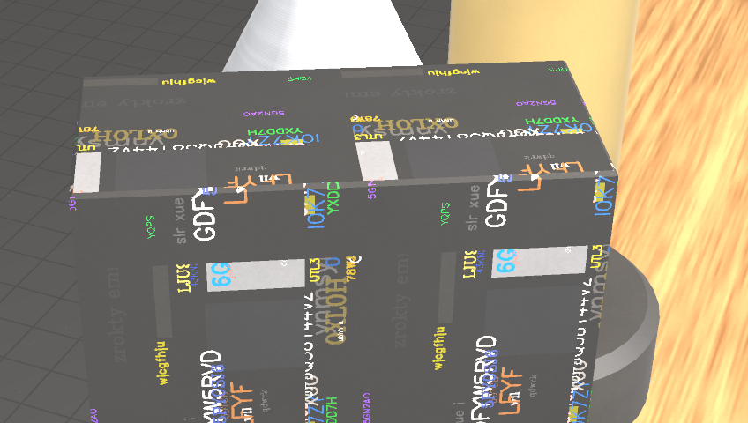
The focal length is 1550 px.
The extra depth of the spot at column 247, row 6 over the spot at column 407, row 118 is 77.1 in.
As the crow flies, the spot at column 613, row 293 to the spot at column 196, row 50 is 67.1 in.
Seen from the camera, the spot at column 196, row 50 lies at a depth of 83.8 in.
The spot at column 225, row 408 lies at a distance from the spot at column 407, row 118 of about 2.6 in.
In this image, the depth of the spot at column 442, row 307 is roughly 11.3 in.
The camera is separated from the spot at column 225, row 408 by 11.6 in.
